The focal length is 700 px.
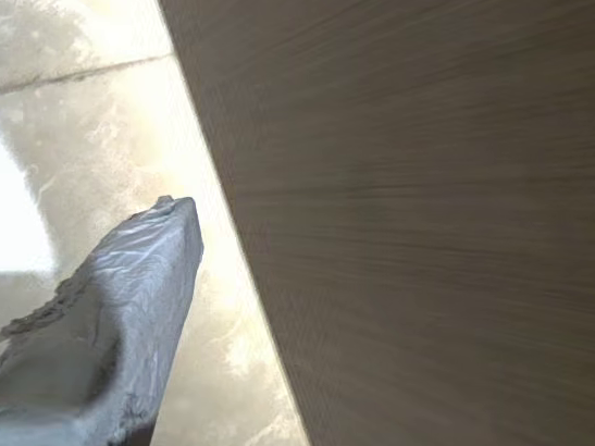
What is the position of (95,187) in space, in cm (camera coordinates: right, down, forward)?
(-15.5, -2.7, 58.3)

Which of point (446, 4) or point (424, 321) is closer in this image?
point (446, 4)

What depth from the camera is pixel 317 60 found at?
22.5cm

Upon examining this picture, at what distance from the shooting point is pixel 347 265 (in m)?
0.259

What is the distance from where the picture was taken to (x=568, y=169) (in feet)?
0.482

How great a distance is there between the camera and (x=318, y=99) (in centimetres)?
23.2

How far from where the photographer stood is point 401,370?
0.813ft

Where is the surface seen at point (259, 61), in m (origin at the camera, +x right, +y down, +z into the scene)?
(-0.013, -0.059, 0.266)

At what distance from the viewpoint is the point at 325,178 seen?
0.809 ft

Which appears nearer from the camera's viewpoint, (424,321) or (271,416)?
(424,321)

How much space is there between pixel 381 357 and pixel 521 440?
73 millimetres

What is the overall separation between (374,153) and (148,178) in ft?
1.358

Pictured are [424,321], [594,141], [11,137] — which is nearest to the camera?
[594,141]

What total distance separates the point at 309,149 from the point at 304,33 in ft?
0.138

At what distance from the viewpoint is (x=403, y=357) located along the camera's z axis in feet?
0.801

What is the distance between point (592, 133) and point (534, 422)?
90 millimetres

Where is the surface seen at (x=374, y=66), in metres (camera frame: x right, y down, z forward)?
(0.022, -0.044, 0.198)

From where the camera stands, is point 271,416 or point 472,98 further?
point 271,416

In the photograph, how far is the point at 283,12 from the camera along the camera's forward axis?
0.235 m

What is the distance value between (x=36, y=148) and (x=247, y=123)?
0.315 meters

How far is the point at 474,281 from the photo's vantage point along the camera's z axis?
19.0 cm

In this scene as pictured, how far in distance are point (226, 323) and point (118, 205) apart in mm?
129

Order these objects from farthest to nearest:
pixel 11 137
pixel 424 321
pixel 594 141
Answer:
1. pixel 11 137
2. pixel 424 321
3. pixel 594 141
